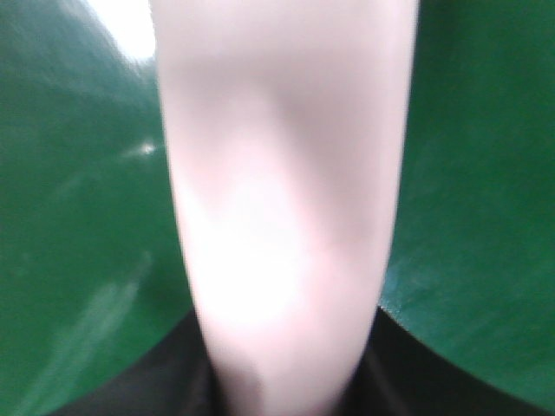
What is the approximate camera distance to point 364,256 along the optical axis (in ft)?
0.26

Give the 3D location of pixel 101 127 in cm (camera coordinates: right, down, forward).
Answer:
(-5.3, -2.0, 12.8)

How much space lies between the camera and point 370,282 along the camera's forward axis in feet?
0.27

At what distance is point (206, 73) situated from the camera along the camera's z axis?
0.07 m

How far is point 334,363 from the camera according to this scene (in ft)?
0.27

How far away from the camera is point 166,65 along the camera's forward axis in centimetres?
7.3

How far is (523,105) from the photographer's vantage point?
127mm

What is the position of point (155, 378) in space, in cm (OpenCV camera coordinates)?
(-2.1, 3.1, 7.2)

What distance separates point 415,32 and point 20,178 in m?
0.13

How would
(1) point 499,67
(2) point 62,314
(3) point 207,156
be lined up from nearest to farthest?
(3) point 207,156 < (1) point 499,67 < (2) point 62,314

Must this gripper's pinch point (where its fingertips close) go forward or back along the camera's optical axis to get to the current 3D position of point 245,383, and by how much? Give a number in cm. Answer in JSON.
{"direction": "back", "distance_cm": 3.7}

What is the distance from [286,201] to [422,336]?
0.368 ft

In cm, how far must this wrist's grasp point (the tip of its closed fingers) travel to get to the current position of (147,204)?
5.3

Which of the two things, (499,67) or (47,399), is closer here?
(499,67)

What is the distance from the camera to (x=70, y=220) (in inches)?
5.50

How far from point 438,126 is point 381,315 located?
0.207ft

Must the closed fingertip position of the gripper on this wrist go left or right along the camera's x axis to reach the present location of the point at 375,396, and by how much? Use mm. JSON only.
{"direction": "right", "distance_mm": 17}

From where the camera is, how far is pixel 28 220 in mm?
140

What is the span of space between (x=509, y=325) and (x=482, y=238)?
39 mm

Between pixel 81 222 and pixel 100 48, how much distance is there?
0.183 ft

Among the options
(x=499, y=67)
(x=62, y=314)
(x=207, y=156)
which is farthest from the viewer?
(x=62, y=314)

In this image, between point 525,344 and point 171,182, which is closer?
point 171,182

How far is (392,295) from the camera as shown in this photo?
152mm

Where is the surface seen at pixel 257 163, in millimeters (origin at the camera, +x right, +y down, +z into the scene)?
(-4, -5, 72)

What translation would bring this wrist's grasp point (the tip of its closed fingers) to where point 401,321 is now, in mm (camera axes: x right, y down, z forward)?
(44, 16, 35)

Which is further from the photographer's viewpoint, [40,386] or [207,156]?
[40,386]
